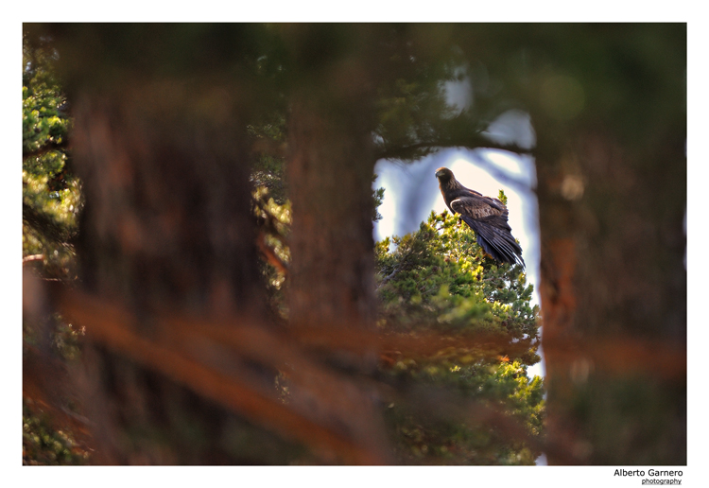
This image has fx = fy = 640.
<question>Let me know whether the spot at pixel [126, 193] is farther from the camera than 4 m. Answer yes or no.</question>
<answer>no</answer>
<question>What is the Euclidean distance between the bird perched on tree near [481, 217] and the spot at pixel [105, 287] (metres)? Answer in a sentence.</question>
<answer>The 3D distance between the bird perched on tree near [481, 217] and the spot at pixel [105, 287] comes to 2.64 m.</answer>
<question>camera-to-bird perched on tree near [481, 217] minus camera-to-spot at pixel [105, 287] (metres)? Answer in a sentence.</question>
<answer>Subtracting the depth of the spot at pixel [105, 287] from that of the bird perched on tree near [481, 217] gives 2.13 m.</answer>
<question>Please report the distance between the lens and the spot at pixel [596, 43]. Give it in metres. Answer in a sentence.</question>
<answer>The camera is separated from the spot at pixel [596, 43] by 1.44 m.</answer>
